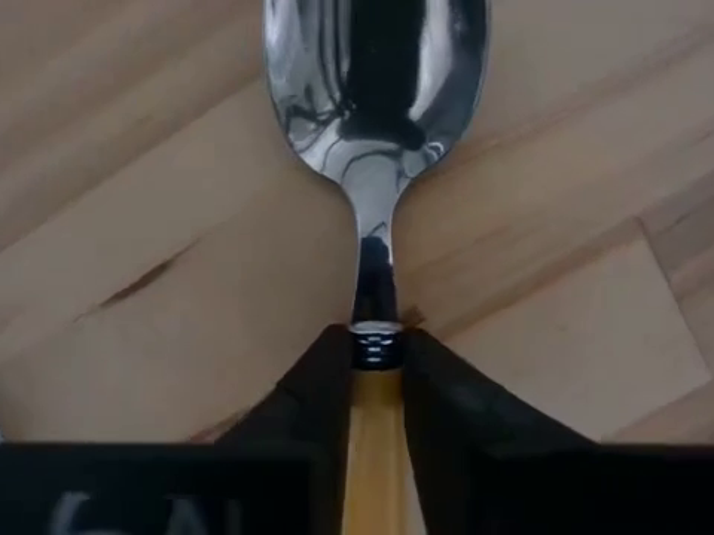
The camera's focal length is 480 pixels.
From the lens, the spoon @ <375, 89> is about 3.6 inches away.
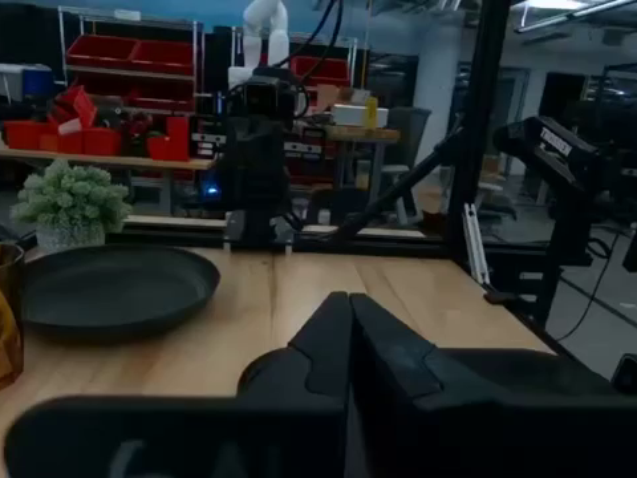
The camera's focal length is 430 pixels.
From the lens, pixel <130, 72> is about 141.1 inches away.
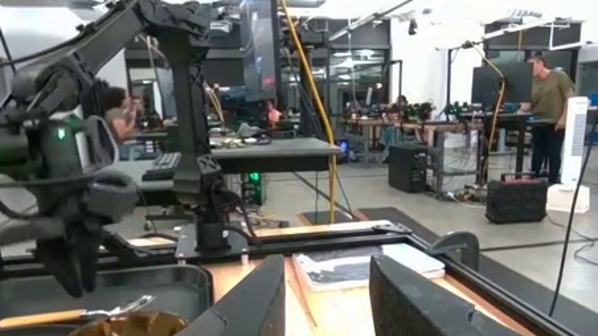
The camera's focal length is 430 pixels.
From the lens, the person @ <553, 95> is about 169.1 inches away.
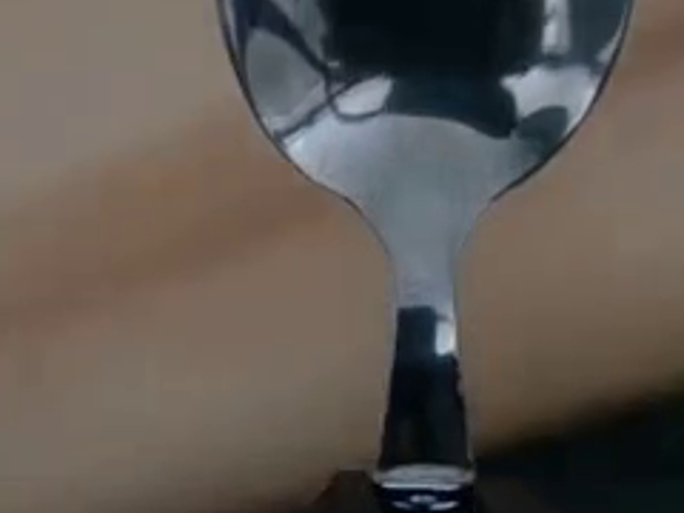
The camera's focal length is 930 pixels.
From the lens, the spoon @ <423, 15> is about 3.8 inches away.
